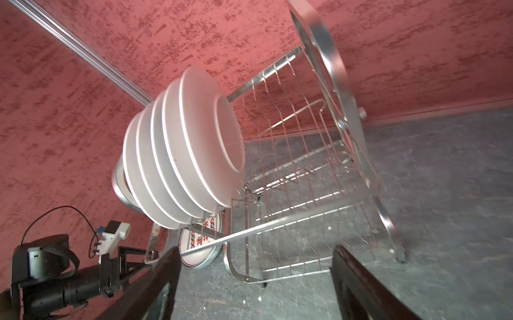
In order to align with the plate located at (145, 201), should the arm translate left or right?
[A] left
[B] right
A
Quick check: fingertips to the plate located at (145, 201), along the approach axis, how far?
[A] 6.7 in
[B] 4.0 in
B
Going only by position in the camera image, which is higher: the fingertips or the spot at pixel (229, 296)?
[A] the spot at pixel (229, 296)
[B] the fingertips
B
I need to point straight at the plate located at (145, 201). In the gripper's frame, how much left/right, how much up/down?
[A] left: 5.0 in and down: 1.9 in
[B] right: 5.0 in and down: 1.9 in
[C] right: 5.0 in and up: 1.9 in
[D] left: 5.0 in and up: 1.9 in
A
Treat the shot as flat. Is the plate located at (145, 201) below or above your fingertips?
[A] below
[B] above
B
